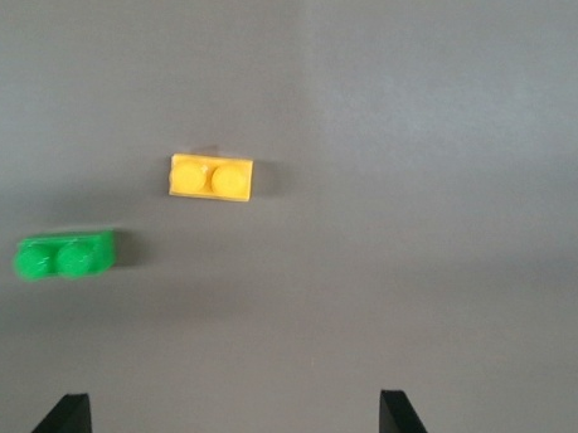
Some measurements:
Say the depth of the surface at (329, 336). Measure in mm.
441
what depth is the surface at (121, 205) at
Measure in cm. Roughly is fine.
41
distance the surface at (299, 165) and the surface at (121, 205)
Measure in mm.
156
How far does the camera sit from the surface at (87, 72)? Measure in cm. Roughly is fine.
40
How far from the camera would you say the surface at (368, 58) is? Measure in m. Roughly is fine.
0.41
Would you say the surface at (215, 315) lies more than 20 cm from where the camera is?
Yes.
